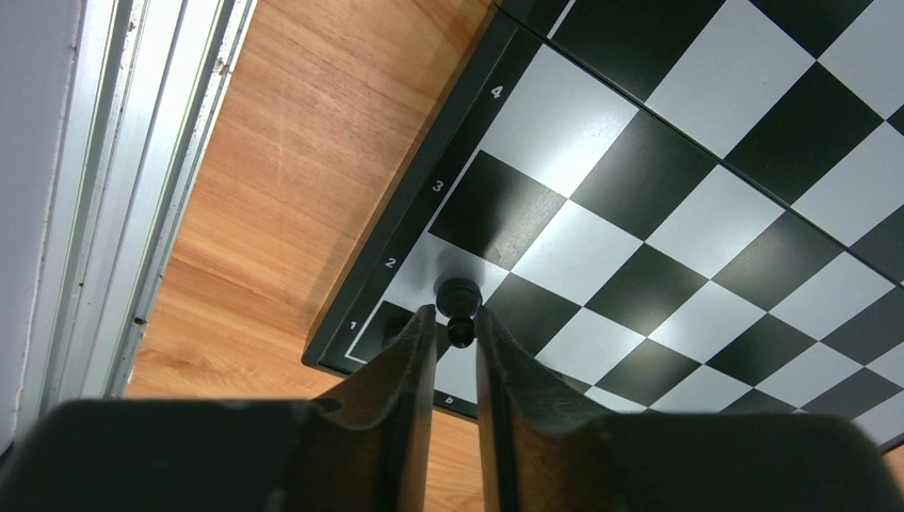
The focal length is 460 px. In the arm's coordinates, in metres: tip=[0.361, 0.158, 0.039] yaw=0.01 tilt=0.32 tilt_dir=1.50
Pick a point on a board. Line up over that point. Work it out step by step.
Board: at (596, 213)
Spot straight below the gripper: (456, 314)
Gap right in the picture ≈ 0.043 m
Gap up in the picture ≈ 0.032 m
Picture right, in the arm's axes = (cos(yaw), sin(yaw)) = (cos(0.01), sin(0.01)) = (1.000, 0.010)
Picture up, in the arm's axes = (-sin(yaw), cos(yaw)) = (-0.010, 1.000)
Move = gap right · picture right + gap up · picture up = 0.043 · (1.000, 0.010) + 0.032 · (-0.010, 1.000) = (0.043, 0.032) m
Goal = tip + move = (0.361, 0.158) + (0.043, 0.032) = (0.404, 0.190) m
Distance to move = √(0.043² + 0.032²) = 0.054 m
Already lined up (within 0.02 m)? 0.054 ≥ 0.02, so no
